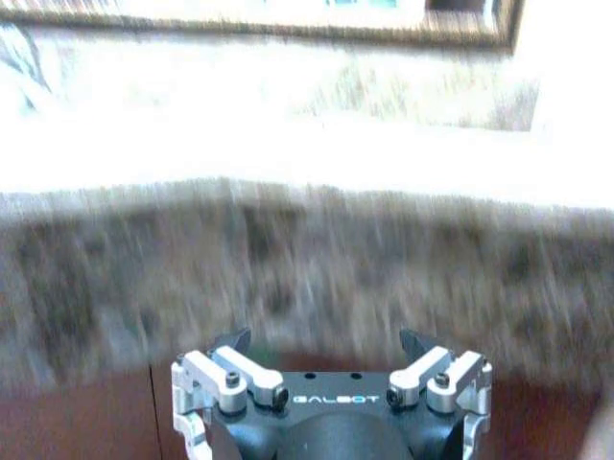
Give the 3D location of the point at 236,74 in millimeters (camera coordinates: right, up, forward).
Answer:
(-156, 259, 660)

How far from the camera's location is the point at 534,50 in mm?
601

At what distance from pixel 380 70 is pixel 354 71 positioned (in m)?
0.05

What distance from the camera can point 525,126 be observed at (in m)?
0.63

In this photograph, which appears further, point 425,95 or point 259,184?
point 425,95

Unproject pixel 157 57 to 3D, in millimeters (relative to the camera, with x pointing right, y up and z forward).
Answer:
(-326, 288, 663)

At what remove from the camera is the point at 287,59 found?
2.109 feet

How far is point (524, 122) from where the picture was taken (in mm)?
627

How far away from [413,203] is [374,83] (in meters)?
0.41

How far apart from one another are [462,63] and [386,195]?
457 millimetres

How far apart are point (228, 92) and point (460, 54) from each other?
476 mm

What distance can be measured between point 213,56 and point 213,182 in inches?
17.71

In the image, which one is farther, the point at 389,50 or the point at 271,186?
the point at 389,50

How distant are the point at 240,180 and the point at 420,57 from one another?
1.596ft

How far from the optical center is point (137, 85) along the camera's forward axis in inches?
26.82

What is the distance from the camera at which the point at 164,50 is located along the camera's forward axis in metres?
0.66

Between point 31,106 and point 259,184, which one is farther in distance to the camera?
point 31,106

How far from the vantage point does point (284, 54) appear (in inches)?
25.24

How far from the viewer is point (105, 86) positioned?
68.5cm

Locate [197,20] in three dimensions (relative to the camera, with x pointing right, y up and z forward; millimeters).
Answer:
(-231, 331, 633)

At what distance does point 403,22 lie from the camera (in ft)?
1.96
